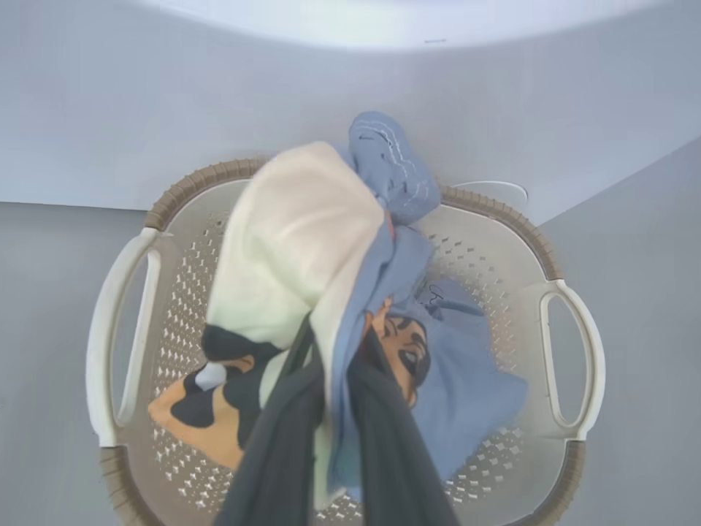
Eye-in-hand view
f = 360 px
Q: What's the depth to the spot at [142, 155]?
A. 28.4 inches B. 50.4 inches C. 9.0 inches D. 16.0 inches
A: C
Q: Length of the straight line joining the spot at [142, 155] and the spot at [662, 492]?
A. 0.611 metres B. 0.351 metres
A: A
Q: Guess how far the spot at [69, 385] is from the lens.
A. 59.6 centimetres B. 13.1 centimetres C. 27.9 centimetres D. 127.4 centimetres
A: C
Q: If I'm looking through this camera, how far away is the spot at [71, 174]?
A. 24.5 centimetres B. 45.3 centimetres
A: A
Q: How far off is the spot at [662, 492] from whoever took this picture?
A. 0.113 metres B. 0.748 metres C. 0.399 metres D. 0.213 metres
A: C
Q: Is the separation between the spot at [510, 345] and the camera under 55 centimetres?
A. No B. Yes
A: B
